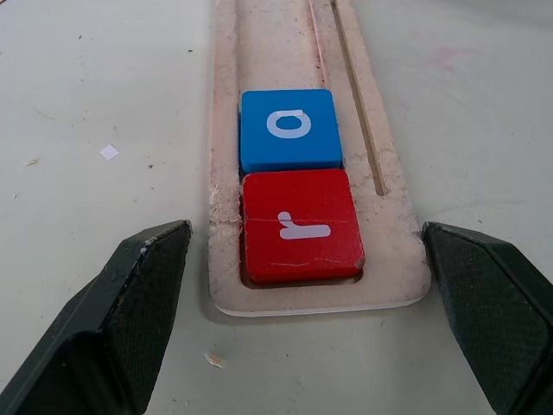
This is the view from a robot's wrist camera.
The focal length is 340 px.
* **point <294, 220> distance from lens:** 3.7 inches
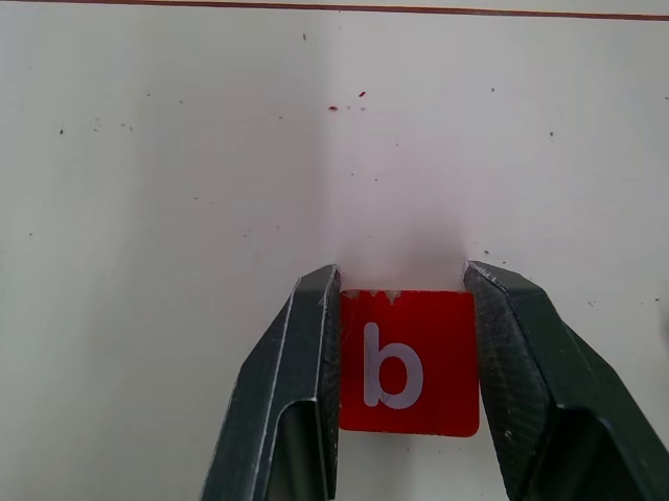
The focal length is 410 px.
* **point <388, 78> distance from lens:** 4.5 inches
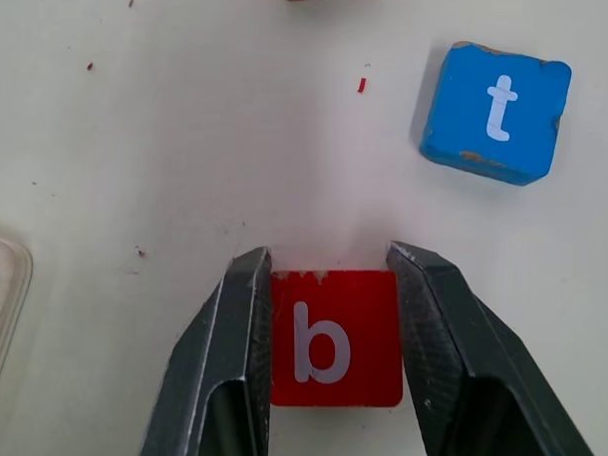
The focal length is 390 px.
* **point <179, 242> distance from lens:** 4.4 inches
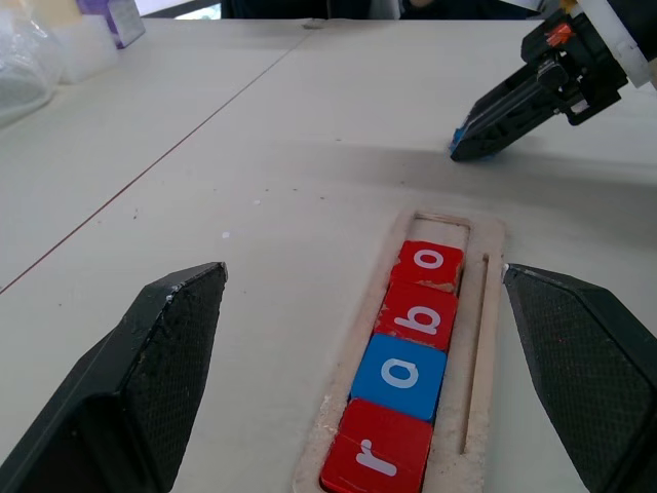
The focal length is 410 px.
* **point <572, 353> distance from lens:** 2.8 inches
